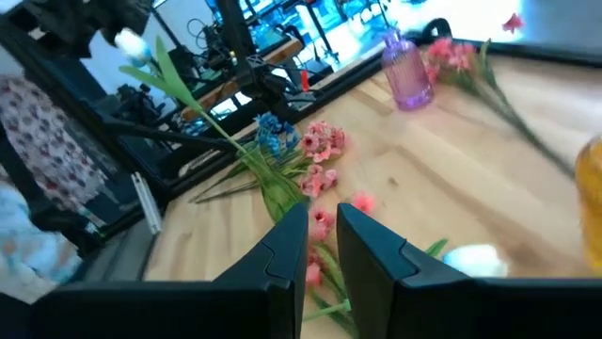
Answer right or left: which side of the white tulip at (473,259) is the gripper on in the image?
left
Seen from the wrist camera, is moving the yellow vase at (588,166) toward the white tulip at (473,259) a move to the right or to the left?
left
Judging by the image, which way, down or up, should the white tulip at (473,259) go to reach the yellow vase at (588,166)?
up
